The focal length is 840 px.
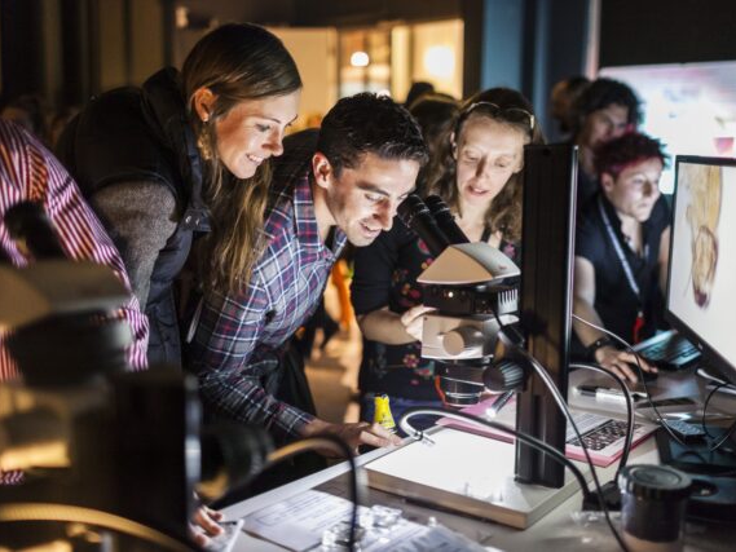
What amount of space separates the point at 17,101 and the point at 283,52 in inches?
111

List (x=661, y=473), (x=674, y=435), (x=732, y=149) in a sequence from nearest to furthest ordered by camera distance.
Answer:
(x=661, y=473) < (x=674, y=435) < (x=732, y=149)

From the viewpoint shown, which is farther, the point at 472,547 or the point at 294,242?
the point at 294,242

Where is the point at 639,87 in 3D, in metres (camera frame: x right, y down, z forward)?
(1.54, -1.07, 4.79)

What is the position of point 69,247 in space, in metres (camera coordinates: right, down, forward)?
(-0.40, -0.04, 1.12)

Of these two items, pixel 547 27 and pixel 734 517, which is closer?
pixel 734 517

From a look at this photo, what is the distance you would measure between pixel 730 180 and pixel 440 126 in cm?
111

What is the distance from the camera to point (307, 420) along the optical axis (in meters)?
1.63

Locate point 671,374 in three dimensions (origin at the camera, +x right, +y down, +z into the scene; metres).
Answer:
(0.73, 0.24, 2.03)

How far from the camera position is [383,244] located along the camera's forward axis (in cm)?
204

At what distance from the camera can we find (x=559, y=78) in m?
5.34

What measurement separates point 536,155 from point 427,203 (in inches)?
8.8

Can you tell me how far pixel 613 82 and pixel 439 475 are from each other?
8.29 feet

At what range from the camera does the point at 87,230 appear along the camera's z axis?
1.17 metres

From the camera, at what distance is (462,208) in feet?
6.90

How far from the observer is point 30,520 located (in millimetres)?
829

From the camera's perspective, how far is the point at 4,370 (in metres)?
1.01

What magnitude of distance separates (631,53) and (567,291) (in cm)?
413

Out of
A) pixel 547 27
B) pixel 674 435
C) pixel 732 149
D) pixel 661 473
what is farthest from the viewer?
pixel 547 27

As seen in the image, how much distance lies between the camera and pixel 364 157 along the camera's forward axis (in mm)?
1675

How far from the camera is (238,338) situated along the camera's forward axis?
1.62 metres

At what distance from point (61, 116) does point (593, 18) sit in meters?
3.17

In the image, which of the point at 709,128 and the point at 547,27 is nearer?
the point at 709,128
